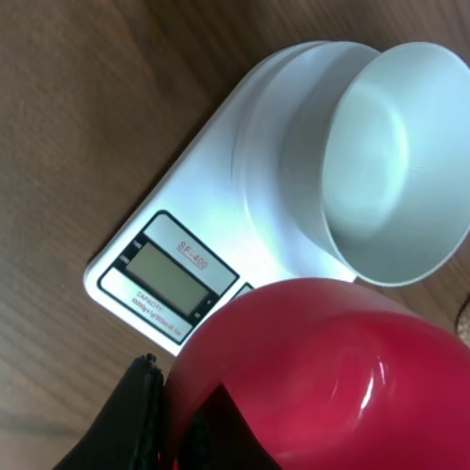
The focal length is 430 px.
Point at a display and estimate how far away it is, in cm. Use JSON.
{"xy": [161, 274], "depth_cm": 23.7}
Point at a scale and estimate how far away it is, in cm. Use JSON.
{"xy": [210, 242], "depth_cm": 24.1}
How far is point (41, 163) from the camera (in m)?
0.217
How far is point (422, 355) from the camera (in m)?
0.093
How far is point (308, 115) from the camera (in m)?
0.208
